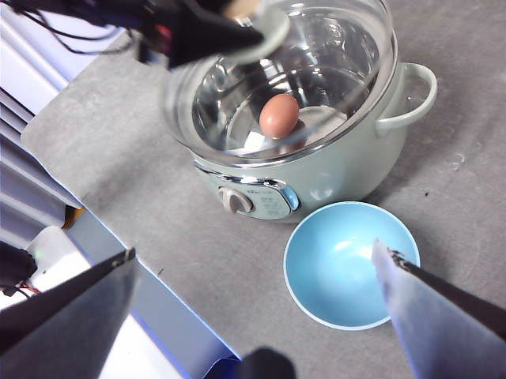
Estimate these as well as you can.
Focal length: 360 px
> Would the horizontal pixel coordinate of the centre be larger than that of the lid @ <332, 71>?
no
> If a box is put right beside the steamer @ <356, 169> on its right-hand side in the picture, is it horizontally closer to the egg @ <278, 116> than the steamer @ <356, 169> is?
no
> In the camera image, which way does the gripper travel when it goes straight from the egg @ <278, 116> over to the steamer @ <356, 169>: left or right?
right
